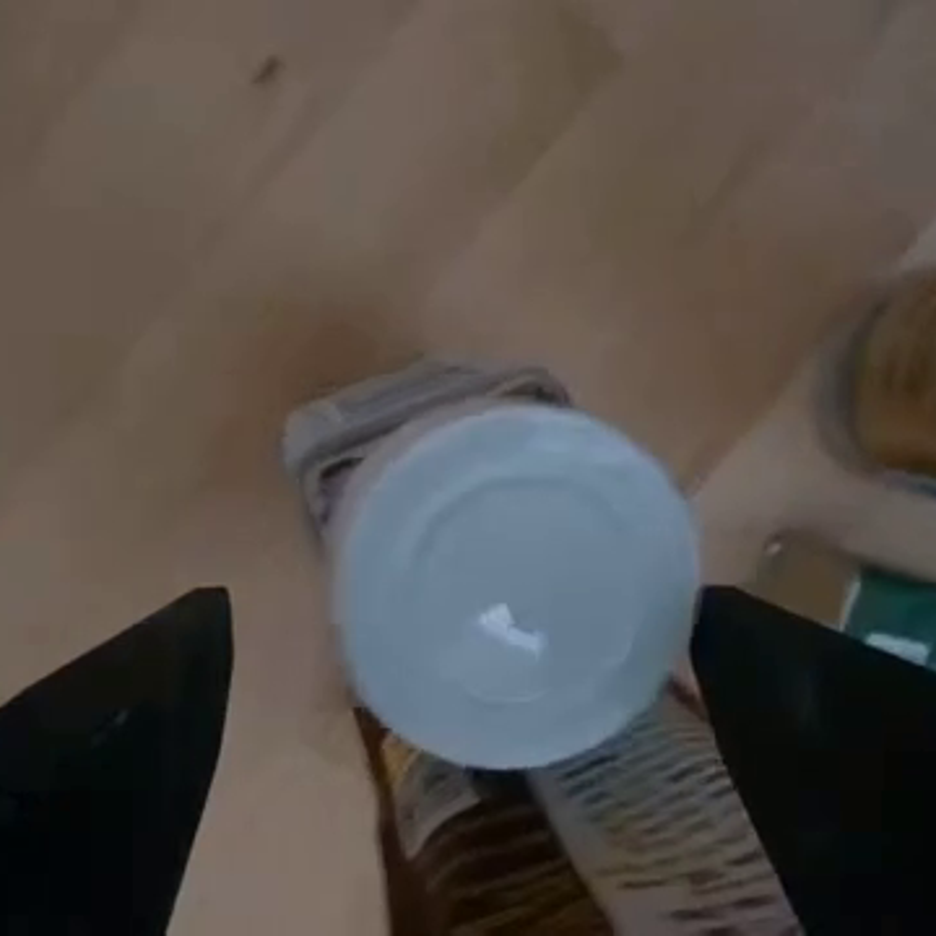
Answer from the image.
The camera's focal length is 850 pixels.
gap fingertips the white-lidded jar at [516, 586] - 1.0 centimeters
